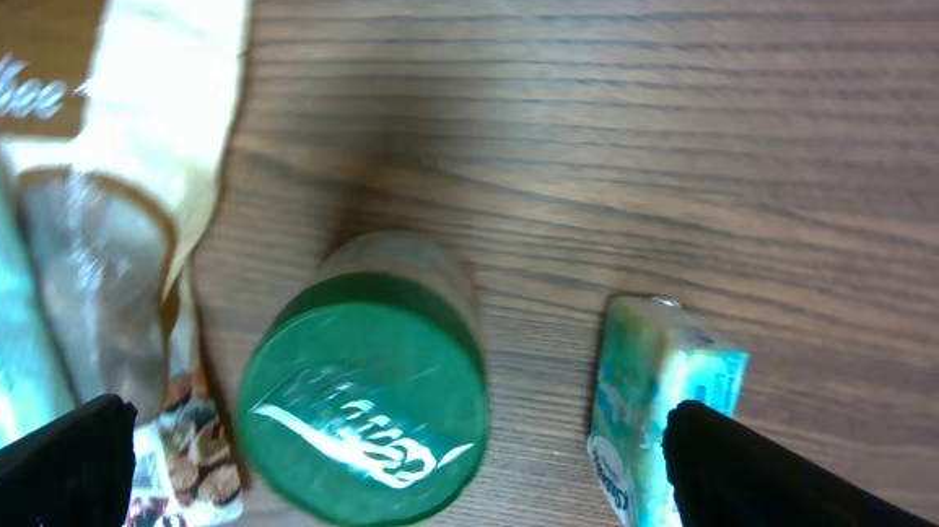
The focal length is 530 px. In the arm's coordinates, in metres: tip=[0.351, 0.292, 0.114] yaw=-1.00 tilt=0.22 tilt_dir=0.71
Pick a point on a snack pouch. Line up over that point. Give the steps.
Snack pouch: at (80, 57)
Going straight down, the gripper lands at: (416, 364)
Gap right in the picture ≈ -0.111 m
Gap up in the picture ≈ 0.074 m
Picture right, in the arm's axes = (cos(yaw), sin(yaw)) = (cos(-1.00), sin(-1.00)) = (0.540, -0.841)
Picture up, in the arm's axes = (-sin(yaw), cos(yaw)) = (0.841, 0.540)
Move = gap right · picture right + gap up · picture up = -0.111 · (0.540, -0.841) + 0.074 · (0.841, 0.540) = (0.002, 0.133) m
Target = tip + move = (0.351, 0.292) + (0.002, 0.133) = (0.353, 0.425) m
Length of the move = √(0.002² + 0.133²) = 0.133 m
Lined up before the move (within 0.02 m)? 0.133 ≥ 0.02, so no
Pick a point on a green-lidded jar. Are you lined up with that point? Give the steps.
Green-lidded jar: at (365, 415)
Going straight down, the gripper lands at: (416, 364)
Gap right in the picture ≈ -0.011 m
Gap up in the picture ≈ -0.012 m
Picture right, in the arm's axes = (cos(yaw), sin(yaw)) = (cos(-1.00), sin(-1.00)) = (0.540, -0.841)
Picture up, in the arm's axes = (-sin(yaw), cos(yaw)) = (0.841, 0.540)
Move = gap right · picture right + gap up · picture up = -0.011 · (0.540, -0.841) + (-0.012) · (0.841, 0.540) = (-0.016, 0.003) m
Target = tip + move = (0.351, 0.292) + (-0.016, 0.003) = (0.335, 0.295) m
Length of the move = √((-0.016)² + 0.003²) = 0.016 m
Lined up (within 0.02 m)? 0.016 < 0.02, so yes
